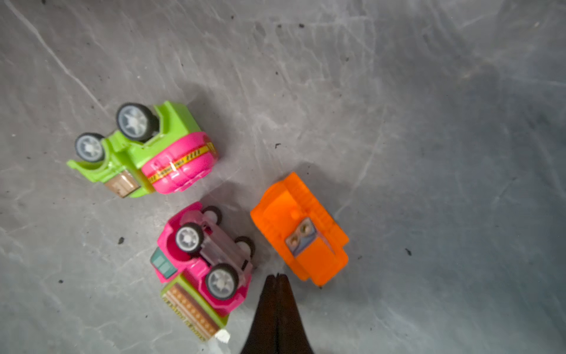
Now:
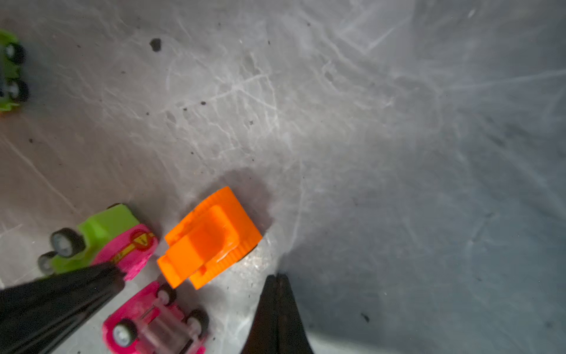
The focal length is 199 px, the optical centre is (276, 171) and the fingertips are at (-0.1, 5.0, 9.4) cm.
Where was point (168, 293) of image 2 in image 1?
[216, 214]
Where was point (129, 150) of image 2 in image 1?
[198, 51]
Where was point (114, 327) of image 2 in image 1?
[179, 229]
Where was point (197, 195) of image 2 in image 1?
[271, 118]
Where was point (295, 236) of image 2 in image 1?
[364, 174]
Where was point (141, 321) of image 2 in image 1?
[203, 229]
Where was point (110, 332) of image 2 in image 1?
[175, 234]
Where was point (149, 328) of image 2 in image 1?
[211, 238]
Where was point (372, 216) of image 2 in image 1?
[432, 166]
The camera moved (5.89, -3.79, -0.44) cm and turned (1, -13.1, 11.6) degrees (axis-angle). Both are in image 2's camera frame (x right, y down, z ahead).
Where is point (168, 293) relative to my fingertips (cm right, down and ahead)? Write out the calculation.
In image 1: (216, 214)
Lens distortion: small
With the camera's turn undone = (216, 214) rotated by (-1, 13.1, -11.6) degrees = (273, 222)
Shift in x = 273 - 168 = 105 px
Pixels from centre = 273 - 276 = -3 px
Depth = (focal length * move right - pixels from centre * move ahead) / shift = (199 * 5.89 - (-3) * (-0.44)) / 105 = (1172.11 - 1.32) / 105 = 1170.79 / 105 = 11.2 cm
Right of the camera ≈ -6.1 cm
Down from the camera ≈ 6.5 cm
From the fingertips = (right, down, depth) - fingertips = (-6.1, 6.5, 11.2) - (-0.1, 5.0, 9.4) = (-6.0, 1.5, 1.8) cm
Would closing now pinch that exact spot? no
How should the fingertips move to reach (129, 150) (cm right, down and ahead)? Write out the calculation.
In image 1: (198, 51)
Lens distortion: small
With the camera's turn undone = (198, 51) rotated by (-1, 13.1, -11.6) degrees = (227, 76)
Shift in x = 227 - 129 = 98 px
Pixels from centre = 227 - 276 = -49 px
Depth = (focal length * move right - pixels from centre * move ahead) / shift = (199 * 5.89 - (-49) * (-0.44)) / 98 = (1172.11 - 21.56) / 98 = 1150.55 / 98 = 11.7 cm
Right of the camera = (x - centre x) * depth / focal length = (129 - 276) * 11.7 / 199 = -8.6 cm
Down from the camera = (y - centre y) * depth / focal length = (150 - 171) * 11.7 / 199 = -1.2 cm
From the fingertips = (right, down, depth) - fingertips = (-8.6, -1.2, 11.7) - (-0.1, 5.0, 9.4) = (-8.5, -6.2, 2.3) cm
Would closing now pinch that exact spot? no
